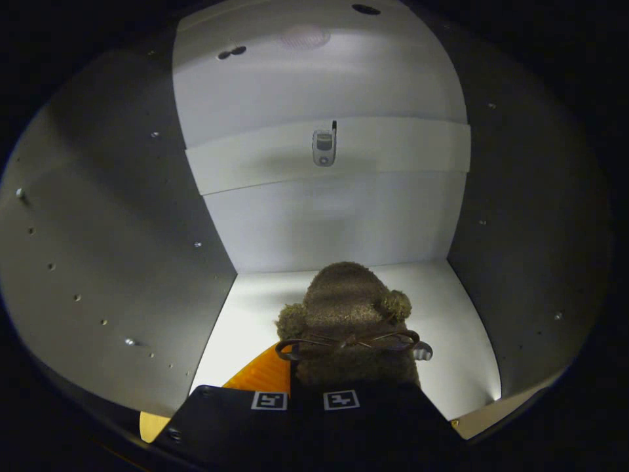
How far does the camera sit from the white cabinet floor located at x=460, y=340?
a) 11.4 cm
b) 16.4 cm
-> b
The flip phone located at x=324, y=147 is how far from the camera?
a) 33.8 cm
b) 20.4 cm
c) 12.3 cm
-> b
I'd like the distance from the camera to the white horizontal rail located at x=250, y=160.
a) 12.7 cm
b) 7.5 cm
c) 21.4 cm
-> c
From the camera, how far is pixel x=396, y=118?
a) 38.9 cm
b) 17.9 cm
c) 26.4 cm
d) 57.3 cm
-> b
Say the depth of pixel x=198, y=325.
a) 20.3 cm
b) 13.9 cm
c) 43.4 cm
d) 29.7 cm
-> a
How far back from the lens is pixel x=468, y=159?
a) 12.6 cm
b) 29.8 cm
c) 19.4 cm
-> c
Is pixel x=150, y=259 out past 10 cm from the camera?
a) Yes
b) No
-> a
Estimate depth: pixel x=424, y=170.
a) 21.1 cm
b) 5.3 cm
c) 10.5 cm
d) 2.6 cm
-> a
